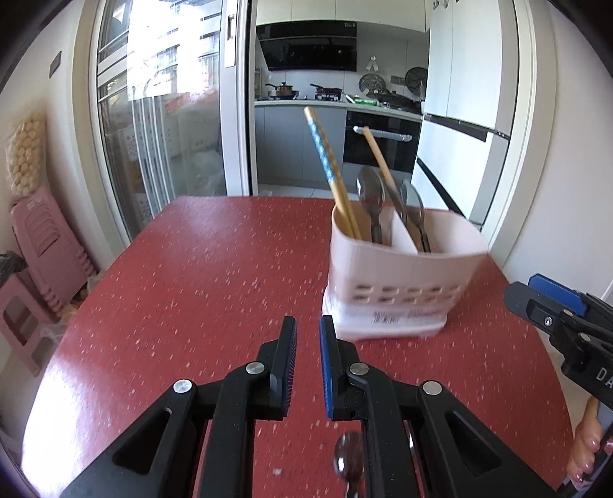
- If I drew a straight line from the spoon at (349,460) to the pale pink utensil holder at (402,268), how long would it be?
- 173 mm
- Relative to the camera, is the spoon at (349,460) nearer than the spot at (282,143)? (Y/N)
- Y
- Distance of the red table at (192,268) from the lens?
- 338 mm
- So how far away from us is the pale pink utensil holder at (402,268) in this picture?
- 183 mm
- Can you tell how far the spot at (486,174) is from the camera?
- 468 mm
